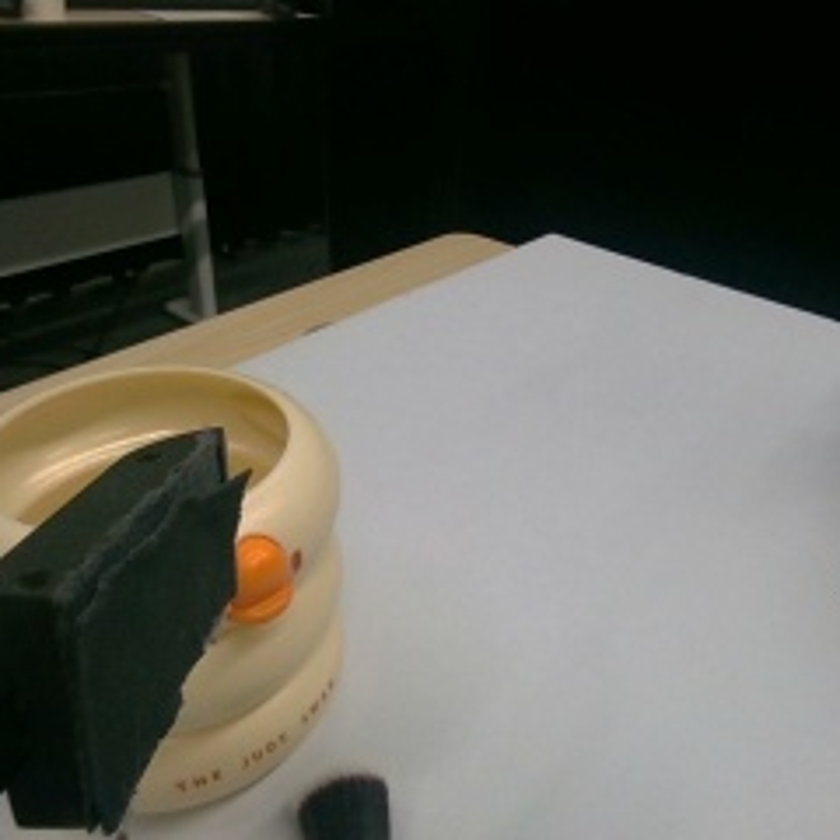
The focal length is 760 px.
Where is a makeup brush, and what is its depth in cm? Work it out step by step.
Pixel: (344, 810)
Edge pixels: (302, 806), (386, 806)
Apparent size = 386 - 302 = 84 px
Physical size ≈ 2.3 cm
Distance from the camera = focal length × physical size / apparent size = 760 × 2.3 / 84 = 20.8 cm
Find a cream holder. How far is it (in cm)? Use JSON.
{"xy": [19, 467], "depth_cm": 21.9}
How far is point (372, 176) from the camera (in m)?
1.528
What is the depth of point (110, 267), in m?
2.200
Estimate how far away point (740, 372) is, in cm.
48.9
